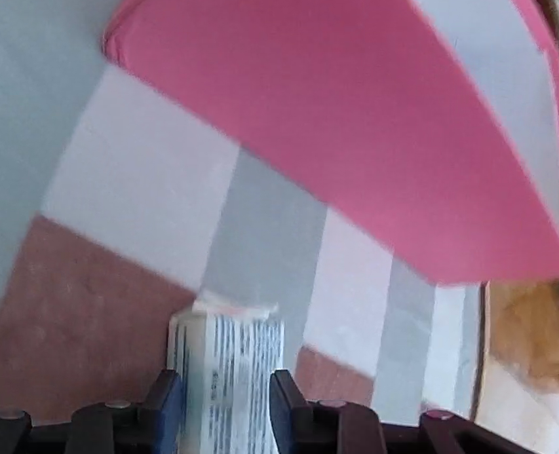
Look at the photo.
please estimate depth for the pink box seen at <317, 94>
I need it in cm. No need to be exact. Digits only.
18

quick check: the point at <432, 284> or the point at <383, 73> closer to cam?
point at <383, 73>

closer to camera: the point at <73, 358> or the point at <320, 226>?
point at <73, 358>

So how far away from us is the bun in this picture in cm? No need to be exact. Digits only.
Bun not found

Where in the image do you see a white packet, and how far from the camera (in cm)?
<232, 337>, 15 cm

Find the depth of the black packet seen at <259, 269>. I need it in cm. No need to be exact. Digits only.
Not visible

